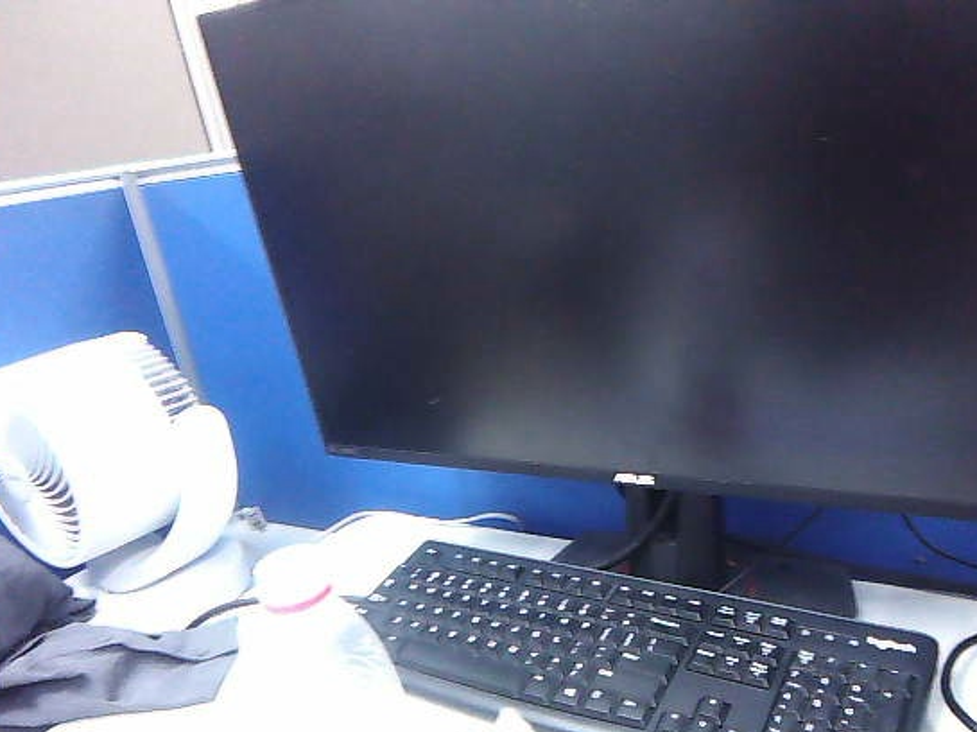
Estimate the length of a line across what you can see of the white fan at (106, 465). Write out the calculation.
True size ≈ 24.4 cm
Opposite edges: (68, 345), (145, 586)
Size in the image = √((145 - 68)² + (586 - 345)²) = 253 px
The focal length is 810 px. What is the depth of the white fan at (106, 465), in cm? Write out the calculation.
Depth = focal length · true size / size in the image = 810 · 24.4 / 253 = 78.1 cm
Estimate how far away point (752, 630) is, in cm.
58.1
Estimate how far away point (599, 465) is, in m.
0.601
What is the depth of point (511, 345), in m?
0.592
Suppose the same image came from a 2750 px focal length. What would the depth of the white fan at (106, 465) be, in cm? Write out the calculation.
Depth = focal length · true size / size in the image = 2750 · 24.4 / 253 = 265.2 cm
